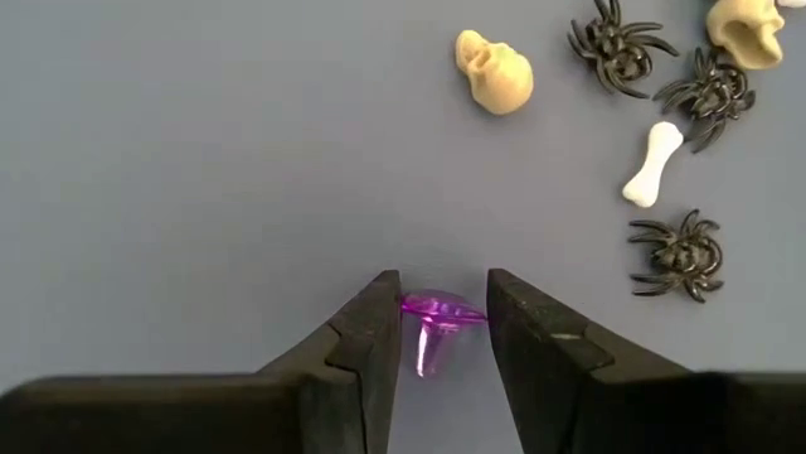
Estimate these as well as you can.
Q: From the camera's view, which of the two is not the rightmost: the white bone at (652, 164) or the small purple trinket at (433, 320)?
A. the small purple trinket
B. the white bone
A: A.
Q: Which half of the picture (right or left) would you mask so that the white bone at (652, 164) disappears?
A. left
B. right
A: B.
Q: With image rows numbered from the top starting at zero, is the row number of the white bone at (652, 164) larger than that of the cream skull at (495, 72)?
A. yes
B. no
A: A.
